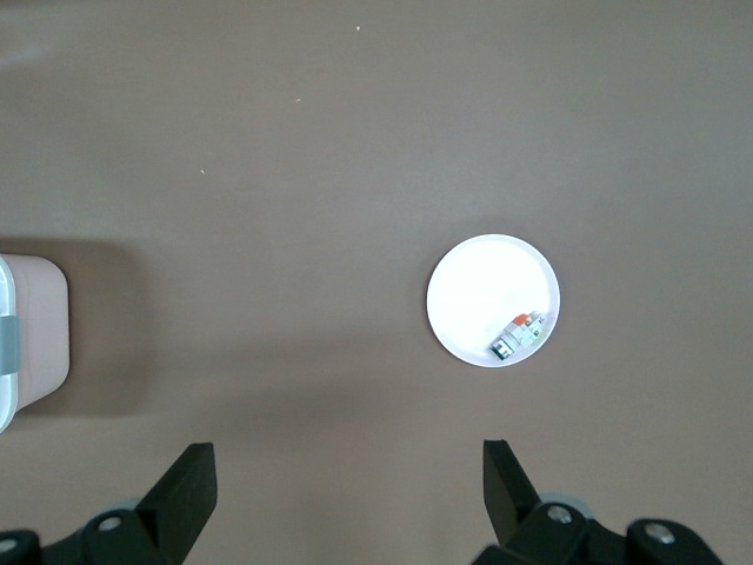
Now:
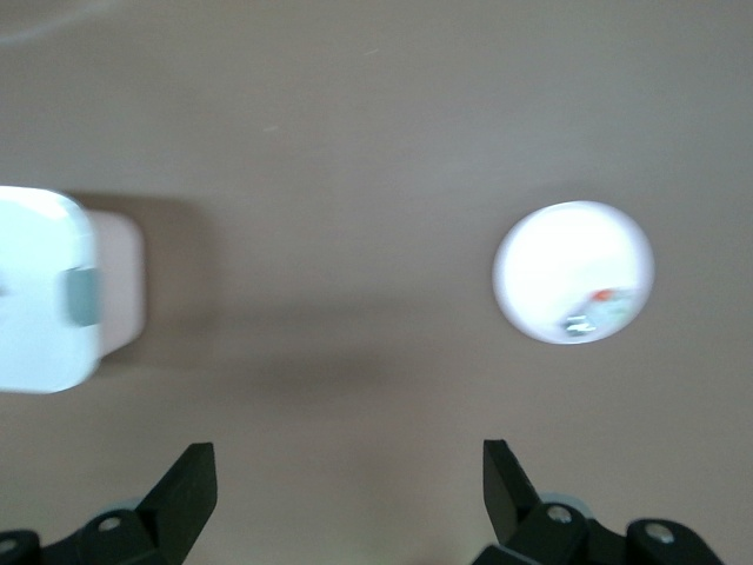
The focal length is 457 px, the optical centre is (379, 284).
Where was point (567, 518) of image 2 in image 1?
on the gripper
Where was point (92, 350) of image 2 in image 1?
[8, 401]
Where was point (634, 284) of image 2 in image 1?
[546, 308]
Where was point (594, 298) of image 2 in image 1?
[513, 322]
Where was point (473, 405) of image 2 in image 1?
[409, 432]
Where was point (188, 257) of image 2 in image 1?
[117, 299]
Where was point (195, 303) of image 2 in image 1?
[125, 346]
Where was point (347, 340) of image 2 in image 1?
[283, 376]
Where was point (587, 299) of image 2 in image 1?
[508, 324]
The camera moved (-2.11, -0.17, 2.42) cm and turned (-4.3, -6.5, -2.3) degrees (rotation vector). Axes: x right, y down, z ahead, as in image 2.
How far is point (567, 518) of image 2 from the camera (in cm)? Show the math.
Same point in image 1: it moves with the camera, so can't triangulate
Depth by eye ≈ 10.2 cm
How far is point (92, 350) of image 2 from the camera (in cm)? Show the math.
Same point in image 1: (8, 401)
Lens distortion: small
Corrected for the turn = (8, 401) rotated by (4.3, 6.5, 2.3) degrees = (88, 345)
Shift in y = 345 − 350 = -5 px, too small to triangulate
Depth by eye ≈ 53.3 cm
